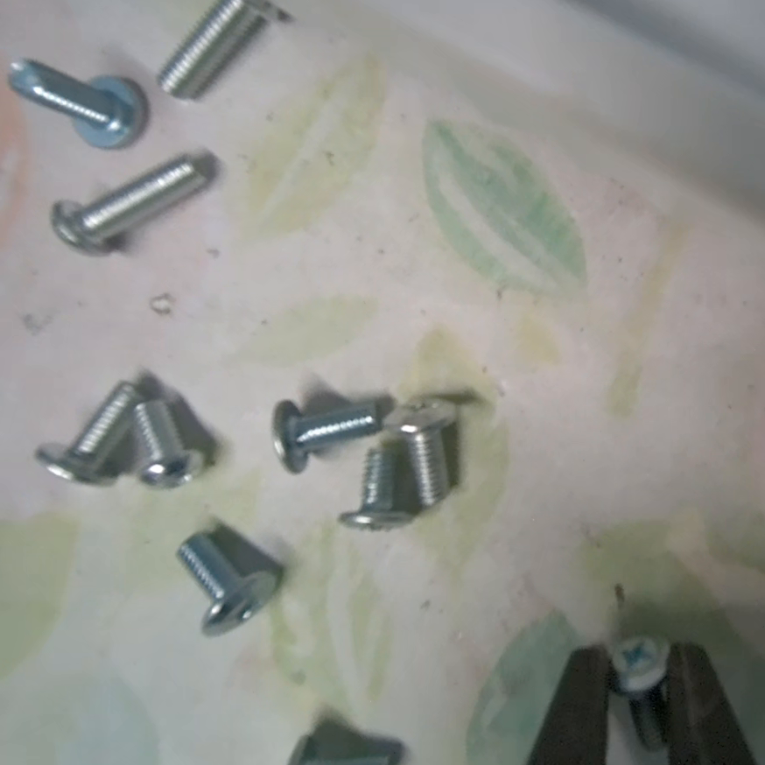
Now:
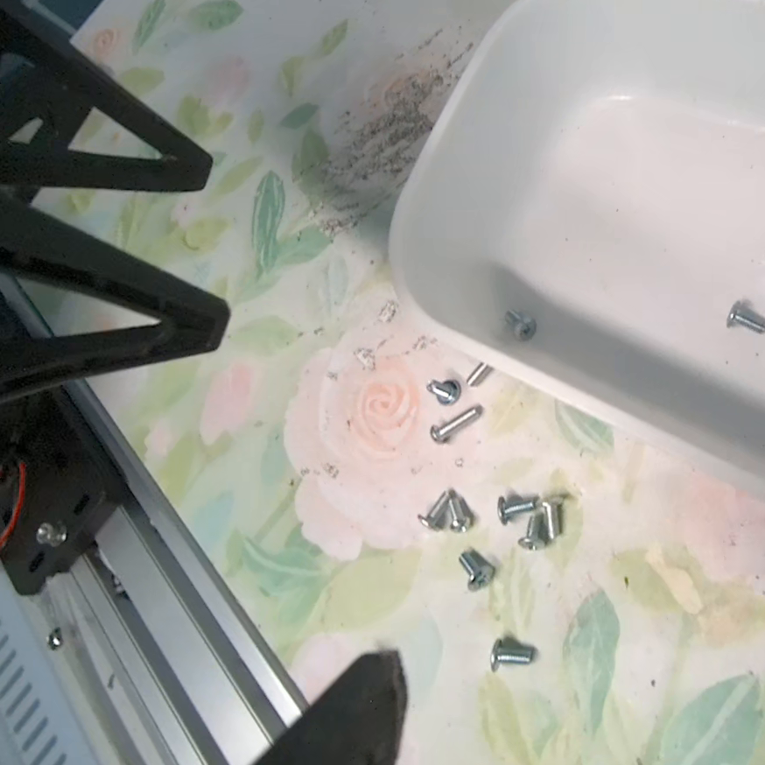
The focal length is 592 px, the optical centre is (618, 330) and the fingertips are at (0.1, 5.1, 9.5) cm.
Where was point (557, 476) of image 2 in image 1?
[437, 348]
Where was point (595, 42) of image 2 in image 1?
out of view
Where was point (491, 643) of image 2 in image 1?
[287, 734]
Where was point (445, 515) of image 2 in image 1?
[128, 448]
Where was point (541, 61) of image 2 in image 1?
out of view
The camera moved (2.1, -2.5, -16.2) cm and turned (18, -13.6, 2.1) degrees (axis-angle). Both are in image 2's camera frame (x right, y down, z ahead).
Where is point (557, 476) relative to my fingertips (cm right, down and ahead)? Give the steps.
Same point in image 1: (437, 348)
Lens distortion: small, but non-square pixels can throw off triangulation
Depth by eye: about 26.5 cm
Right of the camera: about -2.8 cm
Down from the camera: about 6.1 cm
Offset = (right, down, depth) - fingertips = (-2.8, 6.1, 26.5) - (0.1, 5.1, 9.5) = (-2.9, 1.0, 17.0) cm
Would closing now pinch that exact spot? no
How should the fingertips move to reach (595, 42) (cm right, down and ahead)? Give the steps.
Same point in image 1: out of view, so can't triangulate
Depth by eye: about 28.2 cm
Right of the camera: about -1.1 cm
Down from the camera: about -12.8 cm
Offset = (right, down, depth) - fingertips = (-1.1, -12.8, 28.2) - (0.1, 5.1, 9.5) = (-1.2, -17.9, 18.7) cm
Would closing now pinch that exact spot? no
